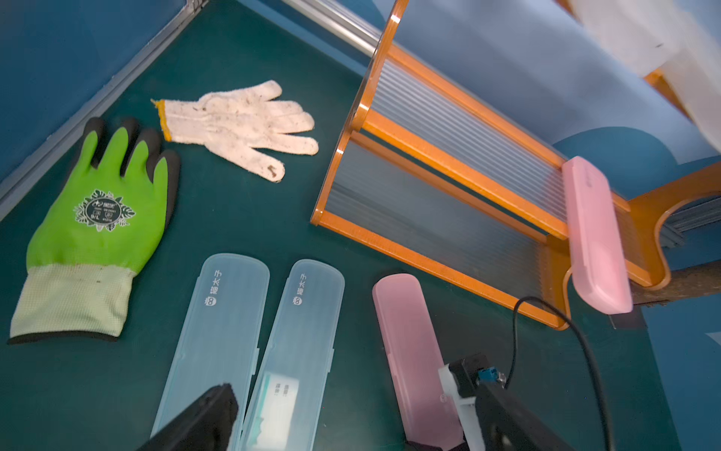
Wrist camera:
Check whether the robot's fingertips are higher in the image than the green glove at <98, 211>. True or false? False.
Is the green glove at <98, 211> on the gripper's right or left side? Left.
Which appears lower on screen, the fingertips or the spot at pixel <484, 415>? The spot at pixel <484, 415>.
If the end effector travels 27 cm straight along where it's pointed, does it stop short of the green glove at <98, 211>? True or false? False.
